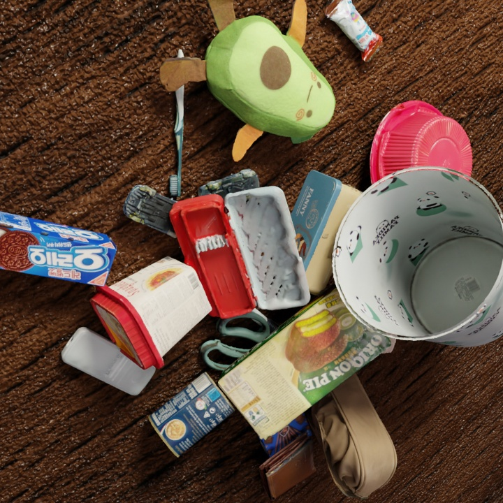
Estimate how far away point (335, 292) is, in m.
0.994
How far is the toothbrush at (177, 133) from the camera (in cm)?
83.8
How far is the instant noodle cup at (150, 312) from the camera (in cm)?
86.3
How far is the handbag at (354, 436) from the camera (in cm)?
102.8
